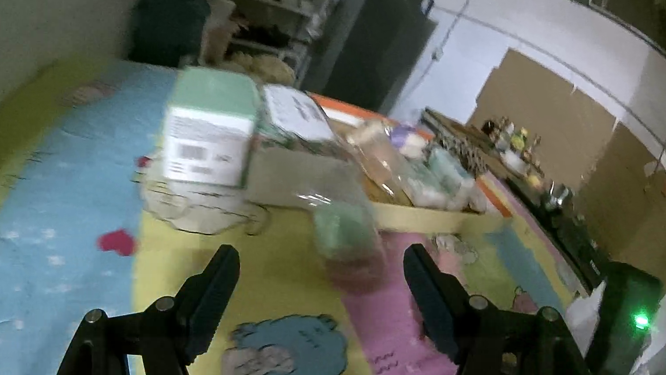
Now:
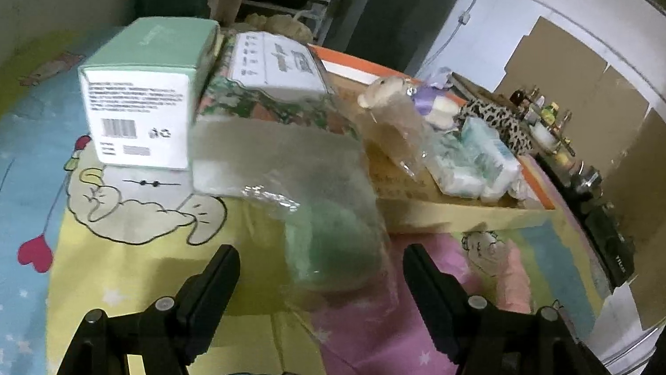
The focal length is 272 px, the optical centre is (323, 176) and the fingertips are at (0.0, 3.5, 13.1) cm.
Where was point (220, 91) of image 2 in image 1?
[269, 132]
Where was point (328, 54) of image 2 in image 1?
[325, 102]
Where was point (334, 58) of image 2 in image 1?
[329, 104]
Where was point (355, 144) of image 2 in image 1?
[356, 169]
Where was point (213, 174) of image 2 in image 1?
[263, 188]
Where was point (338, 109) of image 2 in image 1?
[343, 146]
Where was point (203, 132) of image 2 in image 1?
[263, 159]
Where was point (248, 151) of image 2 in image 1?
[291, 172]
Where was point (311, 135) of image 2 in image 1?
[330, 162]
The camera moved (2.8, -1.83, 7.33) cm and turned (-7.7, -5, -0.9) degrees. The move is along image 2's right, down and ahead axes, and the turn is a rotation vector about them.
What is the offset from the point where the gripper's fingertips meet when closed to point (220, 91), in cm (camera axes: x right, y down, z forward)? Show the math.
Same point in image 1: (269, 132)
Lens distortion: too large to triangulate
Depth ≈ 11.8 cm
Right of the camera ≈ -4.9 cm
Down from the camera ≈ -4.0 cm
From the fingertips = (right, down, depth) - fingertips = (-4.9, -4.0, 11.8) - (0.0, 3.5, 13.1) = (-4.9, -7.5, -1.3) cm
Between the fingers? no
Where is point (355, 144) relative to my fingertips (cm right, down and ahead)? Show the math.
Same point in image 1: (356, 169)
Lens distortion: small
Without the rotation = (356, 169) rotated by (7.7, 5, 0.9) degrees = (381, 132)
Shift in x = 381 - 355 = 26 px
Pixels from centre = 381 - 323 = 58 px
Depth = (focal length × move right - pixels from centre × move ahead) / shift = (272 × 2.8 - 58 × 7.33) / 26 = (761.6 - 425.14) / 26 = 336.46 / 26 = 12.9 cm
Right of the camera = (x - centre x) × depth / focal length = (355 - 323) × 12.9 / 272 = 1.5 cm
Down from the camera = (y - centre y) × depth / focal length = (144 - 176) × 12.9 / 272 = -1.5 cm
From the fingertips = (right, down, depth) - fingertips = (1.5, -1.5, 12.9) - (0.0, 3.5, 13.1) = (1.5, -5.0, -0.2) cm
Between the fingers? no
